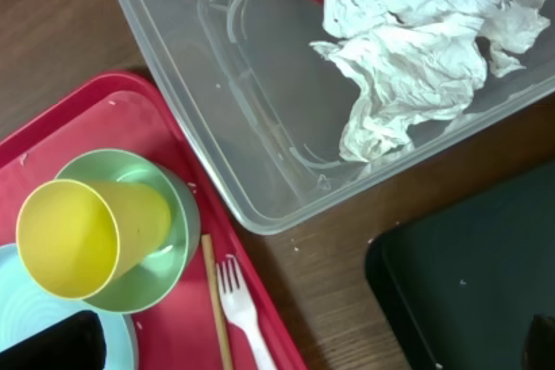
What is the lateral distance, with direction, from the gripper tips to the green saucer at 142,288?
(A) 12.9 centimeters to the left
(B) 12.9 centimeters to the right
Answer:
(A) 12.9 centimeters to the left
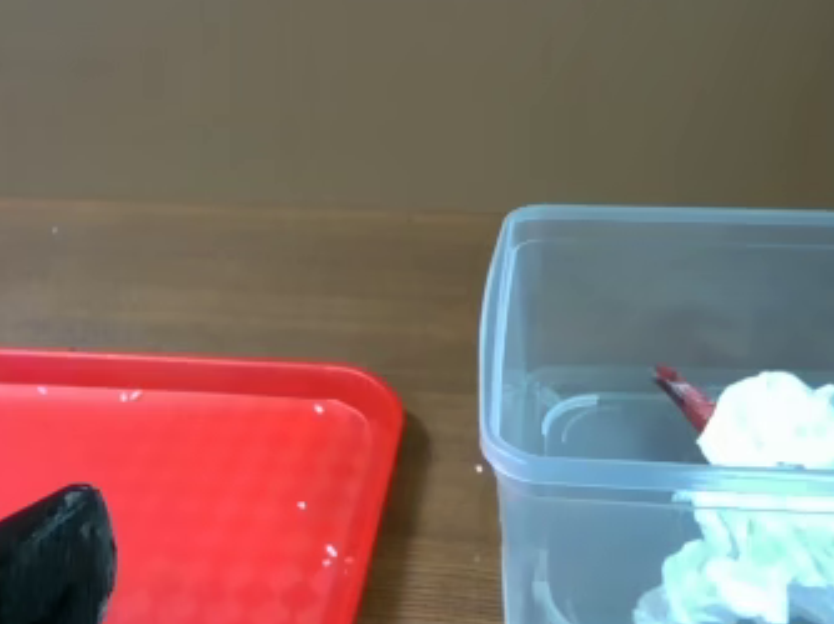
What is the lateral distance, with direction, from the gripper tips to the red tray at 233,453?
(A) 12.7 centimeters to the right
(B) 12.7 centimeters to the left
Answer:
(B) 12.7 centimeters to the left
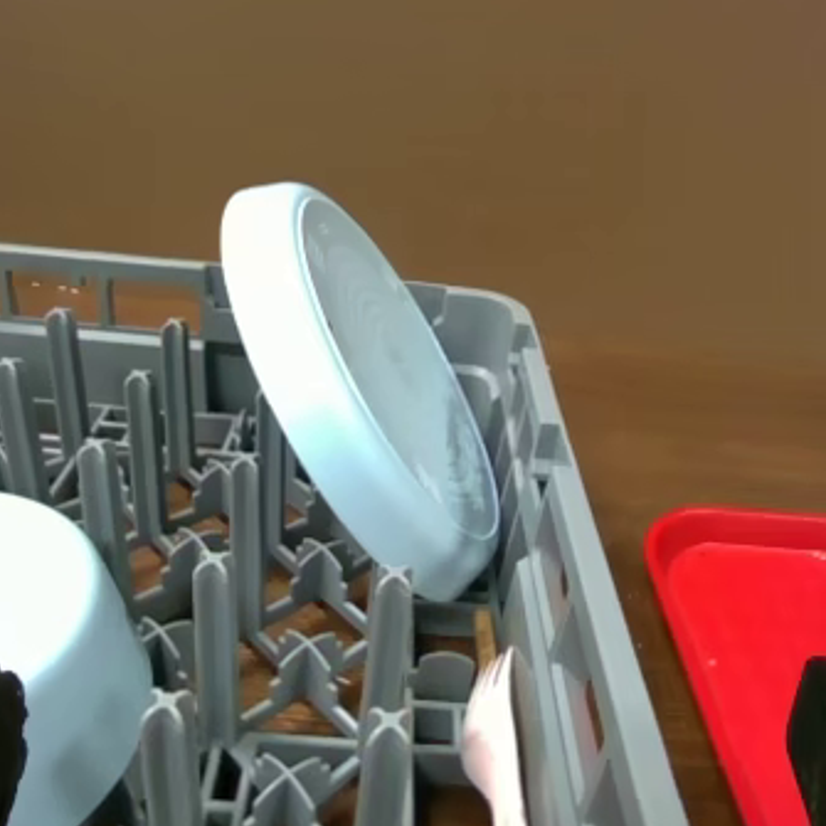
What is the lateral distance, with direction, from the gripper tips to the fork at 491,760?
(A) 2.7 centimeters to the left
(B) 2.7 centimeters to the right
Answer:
(B) 2.7 centimeters to the right
